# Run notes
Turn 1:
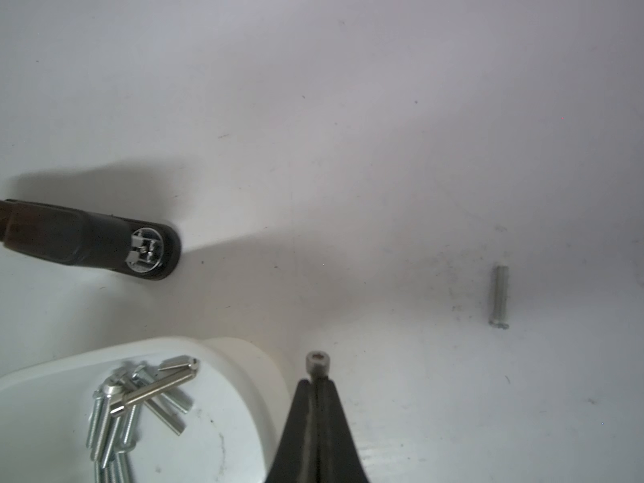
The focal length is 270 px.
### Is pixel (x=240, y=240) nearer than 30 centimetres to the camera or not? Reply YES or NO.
YES

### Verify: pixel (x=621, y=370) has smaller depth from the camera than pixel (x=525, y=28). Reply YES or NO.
YES

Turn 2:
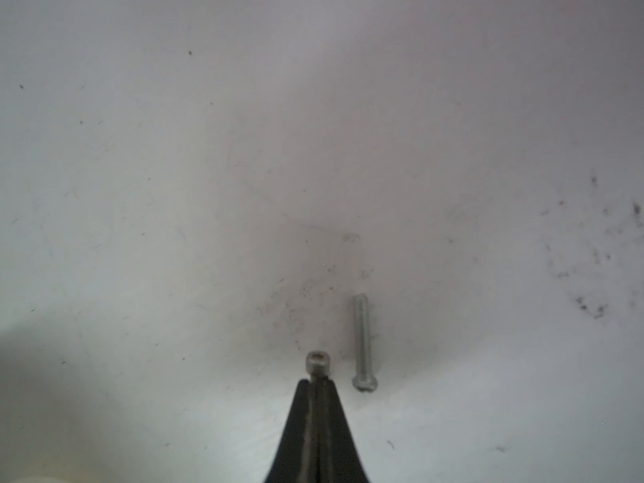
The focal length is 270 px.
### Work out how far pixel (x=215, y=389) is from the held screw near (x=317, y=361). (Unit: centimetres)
4.5

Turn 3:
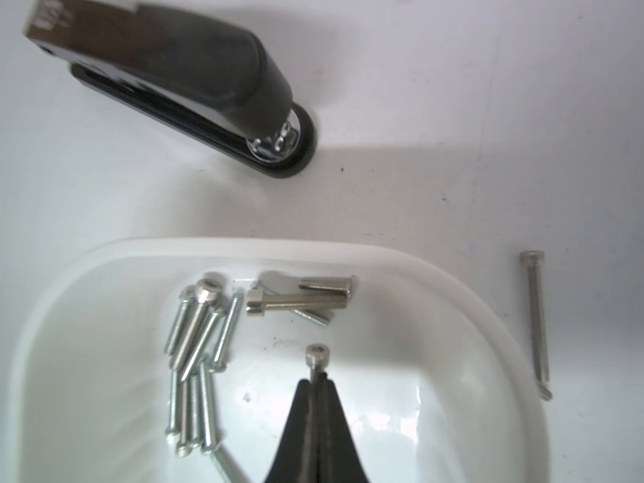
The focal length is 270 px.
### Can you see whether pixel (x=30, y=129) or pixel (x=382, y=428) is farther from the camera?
pixel (x=30, y=129)

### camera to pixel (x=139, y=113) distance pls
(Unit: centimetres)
15.3

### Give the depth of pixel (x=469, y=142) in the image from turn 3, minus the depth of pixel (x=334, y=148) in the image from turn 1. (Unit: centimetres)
-4.7

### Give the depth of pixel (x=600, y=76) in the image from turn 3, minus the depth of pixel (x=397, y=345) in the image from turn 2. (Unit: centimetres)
2.4

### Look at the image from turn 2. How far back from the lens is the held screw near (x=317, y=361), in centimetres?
10.6

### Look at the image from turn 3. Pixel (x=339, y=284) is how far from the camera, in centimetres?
13.5

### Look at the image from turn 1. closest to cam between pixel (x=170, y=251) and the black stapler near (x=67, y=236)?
black stapler near (x=67, y=236)

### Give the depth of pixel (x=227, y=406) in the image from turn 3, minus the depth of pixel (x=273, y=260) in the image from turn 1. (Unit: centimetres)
-3.3

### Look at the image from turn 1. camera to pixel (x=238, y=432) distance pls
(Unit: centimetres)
16.4

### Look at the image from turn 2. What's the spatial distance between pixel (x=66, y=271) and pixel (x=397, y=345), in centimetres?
14.0

